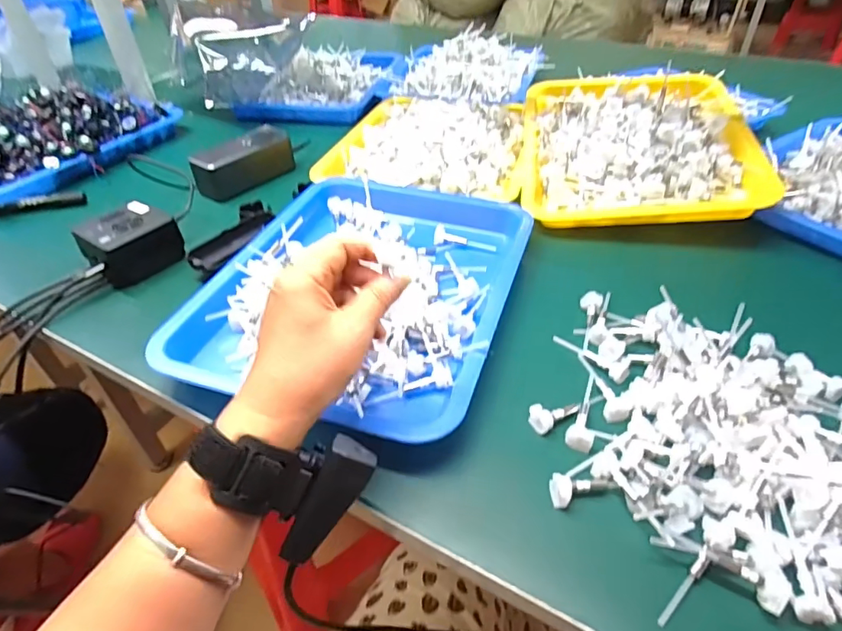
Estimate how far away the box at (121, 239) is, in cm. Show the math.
Endpoints: (89, 263), (177, 223)
Physical span ≈ 10.0 cm
Span in the image = √((177 − 89)² + (263 − 223)²) = 97 px
Focal length ≈ 510 px
Depth = focal length × physical span ÷ span in the image = 510 × 10.0 ÷ 97 = 52.6 cm
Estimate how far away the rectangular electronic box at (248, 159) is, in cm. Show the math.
Endpoints: (195, 184), (291, 143)
Physical span ≈ 13.7 cm
Span in the image = √((291 − 195)² + (184 − 143)²) = 104 px
Depth = focal length × physical span ÷ span in the image = 510 × 13.7 ÷ 104 = 67.2 cm
